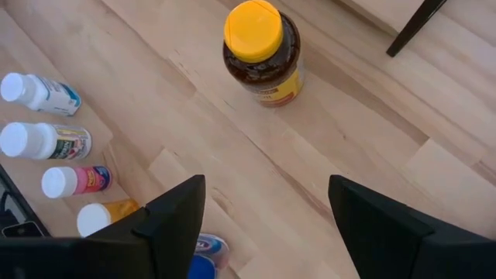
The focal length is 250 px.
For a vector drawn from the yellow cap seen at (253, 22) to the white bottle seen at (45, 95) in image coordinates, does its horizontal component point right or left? left
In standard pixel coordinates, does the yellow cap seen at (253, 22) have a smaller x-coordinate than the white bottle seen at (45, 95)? no
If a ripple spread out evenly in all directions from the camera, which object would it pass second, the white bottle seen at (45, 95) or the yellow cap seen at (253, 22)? the white bottle
